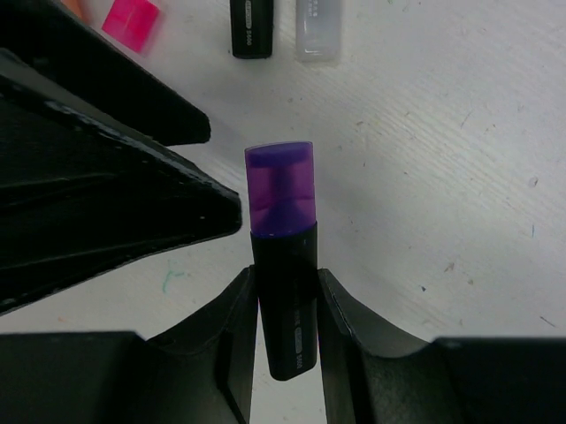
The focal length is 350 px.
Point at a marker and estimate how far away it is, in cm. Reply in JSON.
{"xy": [279, 168], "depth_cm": 12.0}
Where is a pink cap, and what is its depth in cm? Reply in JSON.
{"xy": [130, 19], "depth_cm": 20.9}
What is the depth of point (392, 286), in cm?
21.7
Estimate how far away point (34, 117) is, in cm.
7.1
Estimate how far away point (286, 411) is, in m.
0.250
